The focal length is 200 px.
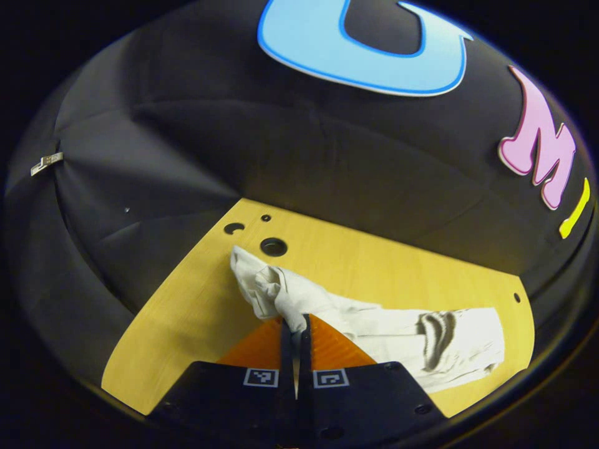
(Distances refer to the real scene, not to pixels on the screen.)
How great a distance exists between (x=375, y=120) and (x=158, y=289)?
0.443 meters

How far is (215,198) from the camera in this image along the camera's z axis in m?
0.471

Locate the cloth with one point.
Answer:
[265, 287]

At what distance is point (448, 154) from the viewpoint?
0.231 m

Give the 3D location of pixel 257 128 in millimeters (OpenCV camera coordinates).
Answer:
(-69, -180, 291)

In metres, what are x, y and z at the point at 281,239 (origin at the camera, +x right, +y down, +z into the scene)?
(-0.037, 0.036, 0.411)

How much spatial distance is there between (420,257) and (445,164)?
10.82 inches

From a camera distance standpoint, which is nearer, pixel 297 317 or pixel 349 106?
pixel 297 317

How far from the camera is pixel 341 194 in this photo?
0.380m

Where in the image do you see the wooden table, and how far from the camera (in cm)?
(399, 274), 37.4 cm

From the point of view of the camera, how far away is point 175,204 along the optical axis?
0.432 meters

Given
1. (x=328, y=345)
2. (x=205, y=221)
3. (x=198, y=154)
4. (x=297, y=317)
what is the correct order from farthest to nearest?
(x=205, y=221) → (x=198, y=154) → (x=297, y=317) → (x=328, y=345)

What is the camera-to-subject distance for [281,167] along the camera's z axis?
36.1 centimetres

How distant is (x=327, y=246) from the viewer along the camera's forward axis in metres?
0.416

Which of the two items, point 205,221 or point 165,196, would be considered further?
point 205,221

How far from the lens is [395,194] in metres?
0.337

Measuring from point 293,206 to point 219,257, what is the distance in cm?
21.6

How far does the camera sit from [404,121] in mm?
217

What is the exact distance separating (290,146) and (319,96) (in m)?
0.112
